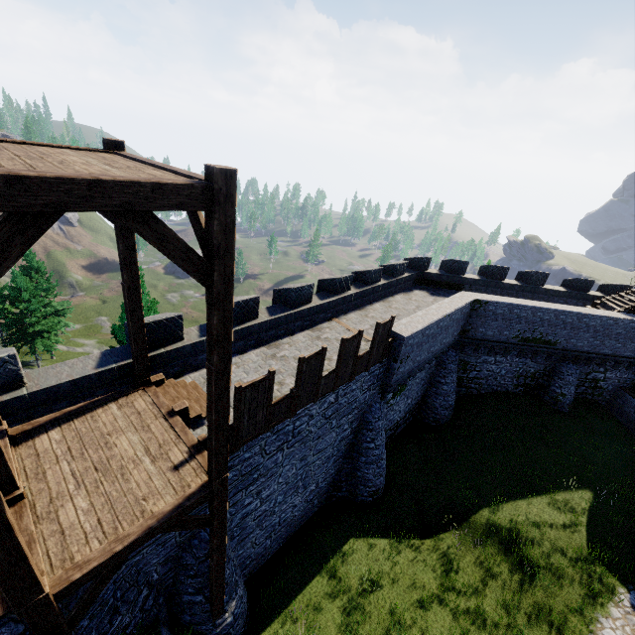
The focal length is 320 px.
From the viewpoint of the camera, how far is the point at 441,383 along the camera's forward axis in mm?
20328

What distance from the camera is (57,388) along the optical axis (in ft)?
26.2

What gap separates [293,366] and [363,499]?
8.65 m

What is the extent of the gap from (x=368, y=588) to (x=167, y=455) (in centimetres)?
1047

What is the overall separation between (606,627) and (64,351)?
5936cm

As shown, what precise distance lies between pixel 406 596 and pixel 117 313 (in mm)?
69868

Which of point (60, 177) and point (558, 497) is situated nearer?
point (60, 177)

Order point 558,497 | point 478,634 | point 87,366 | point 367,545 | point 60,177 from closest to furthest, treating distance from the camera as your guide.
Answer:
point 60,177
point 87,366
point 478,634
point 367,545
point 558,497

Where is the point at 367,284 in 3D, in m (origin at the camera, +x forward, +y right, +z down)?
(17.66, 2.79, -1.85)

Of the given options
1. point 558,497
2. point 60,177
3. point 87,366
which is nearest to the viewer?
point 60,177

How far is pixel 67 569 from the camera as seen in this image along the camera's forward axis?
16.4 ft

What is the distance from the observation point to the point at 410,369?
49.9 ft

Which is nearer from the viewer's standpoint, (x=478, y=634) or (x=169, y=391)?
(x=169, y=391)

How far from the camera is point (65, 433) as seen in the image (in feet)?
23.6

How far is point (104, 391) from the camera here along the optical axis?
891cm

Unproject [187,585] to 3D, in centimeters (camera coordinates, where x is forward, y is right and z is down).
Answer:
(883, -363, 746)

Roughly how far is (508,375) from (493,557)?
1186 centimetres

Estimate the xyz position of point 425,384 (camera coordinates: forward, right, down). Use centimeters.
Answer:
(2034, 690, 429)

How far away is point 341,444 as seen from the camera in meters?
14.2

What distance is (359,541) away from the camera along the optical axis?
45.9 feet

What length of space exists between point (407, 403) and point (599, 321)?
42.0 ft

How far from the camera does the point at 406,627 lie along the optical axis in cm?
1099

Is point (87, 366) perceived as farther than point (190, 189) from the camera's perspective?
Yes
